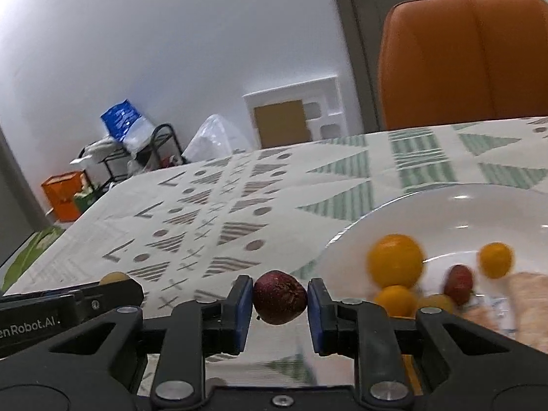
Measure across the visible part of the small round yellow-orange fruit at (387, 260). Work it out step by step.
Actual span ≈ 3.7 cm
Endpoints: (366, 260), (423, 260)
Span in pixels = 423 - 366 = 57 px
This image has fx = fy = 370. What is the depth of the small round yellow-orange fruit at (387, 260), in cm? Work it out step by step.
Distance = focal length * actual span / span in pixels = 370 * 3.7 / 57 = 24.0 cm
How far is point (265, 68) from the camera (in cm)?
166.3
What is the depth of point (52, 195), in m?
2.296
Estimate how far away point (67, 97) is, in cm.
198.9
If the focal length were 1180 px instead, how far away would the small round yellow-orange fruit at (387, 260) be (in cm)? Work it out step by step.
Distance = focal length * actual span / span in pixels = 1180 * 3.7 / 57 = 76.6 cm
